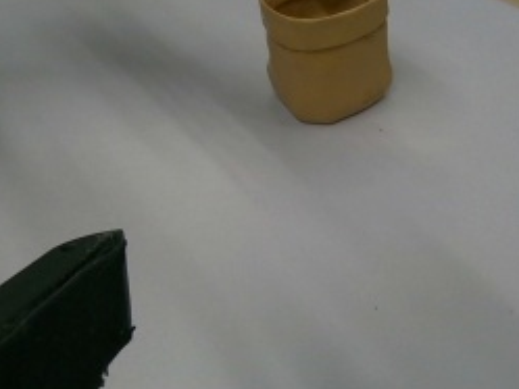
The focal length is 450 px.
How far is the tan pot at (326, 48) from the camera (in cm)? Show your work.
Real size: about 7.3 cm
Edge pixels: (269, 49), (387, 35)
Apparent size = sqrt((387 - 269)^2 + (49 - 35)^2) = 119 px
Distance = focal length * real size / apparent size = 450 * 7.3 / 119 = 27.6 cm
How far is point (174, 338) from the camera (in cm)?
22.3
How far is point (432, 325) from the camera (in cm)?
21.7
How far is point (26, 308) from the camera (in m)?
0.06
